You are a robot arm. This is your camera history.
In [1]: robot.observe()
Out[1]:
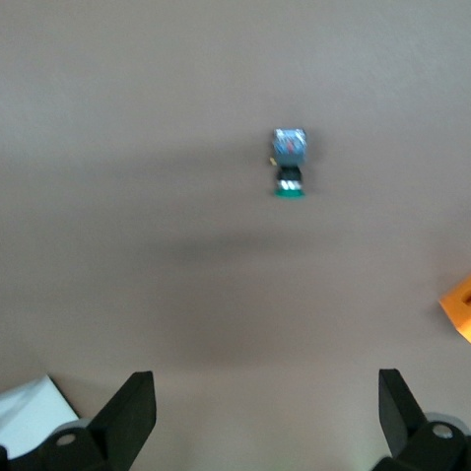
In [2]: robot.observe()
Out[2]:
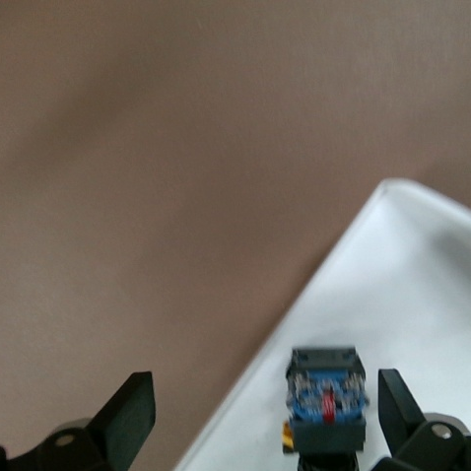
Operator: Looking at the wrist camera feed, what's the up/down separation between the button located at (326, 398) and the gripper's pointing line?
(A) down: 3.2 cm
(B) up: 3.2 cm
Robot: (A)
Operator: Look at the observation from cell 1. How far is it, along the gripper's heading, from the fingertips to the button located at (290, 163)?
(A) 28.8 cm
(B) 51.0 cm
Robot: (A)
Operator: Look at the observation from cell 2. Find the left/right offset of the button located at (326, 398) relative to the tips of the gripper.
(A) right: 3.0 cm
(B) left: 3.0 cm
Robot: (A)
